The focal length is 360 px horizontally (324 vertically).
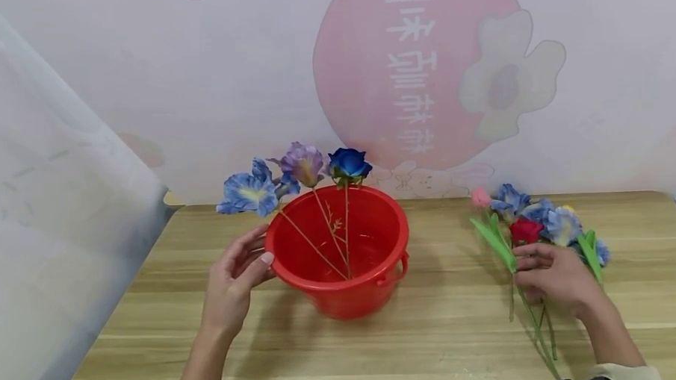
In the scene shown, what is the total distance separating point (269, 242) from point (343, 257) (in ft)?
0.386

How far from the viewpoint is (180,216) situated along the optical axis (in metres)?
0.793

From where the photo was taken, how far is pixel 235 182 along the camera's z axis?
0.533 m

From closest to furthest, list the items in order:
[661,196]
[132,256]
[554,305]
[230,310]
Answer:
[230,310]
[554,305]
[661,196]
[132,256]

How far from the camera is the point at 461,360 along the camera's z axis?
1.632ft

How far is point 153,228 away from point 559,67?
0.852m

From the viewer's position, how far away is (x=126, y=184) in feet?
2.528

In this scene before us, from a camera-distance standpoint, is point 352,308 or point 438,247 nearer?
point 352,308

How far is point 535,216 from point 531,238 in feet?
0.245

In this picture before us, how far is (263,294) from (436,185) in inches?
14.69

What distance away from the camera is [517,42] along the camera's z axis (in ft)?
1.383

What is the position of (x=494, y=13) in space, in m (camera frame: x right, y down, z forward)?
(0.182, -0.232, 0.396)

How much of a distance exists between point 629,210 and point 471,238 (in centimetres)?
31.4

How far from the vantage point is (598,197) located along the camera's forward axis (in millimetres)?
645

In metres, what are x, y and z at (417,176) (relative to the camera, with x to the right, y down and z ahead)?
(0.149, -0.028, 0.667)

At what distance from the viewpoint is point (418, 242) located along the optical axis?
65.0cm

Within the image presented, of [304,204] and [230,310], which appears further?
[304,204]

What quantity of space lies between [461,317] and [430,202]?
26.1cm

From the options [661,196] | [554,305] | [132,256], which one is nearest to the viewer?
[554,305]

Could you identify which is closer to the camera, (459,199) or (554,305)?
(554,305)

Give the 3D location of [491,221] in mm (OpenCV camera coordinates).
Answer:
(260, 61, 587)

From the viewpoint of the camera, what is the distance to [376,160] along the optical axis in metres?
0.649

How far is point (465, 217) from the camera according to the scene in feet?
2.218
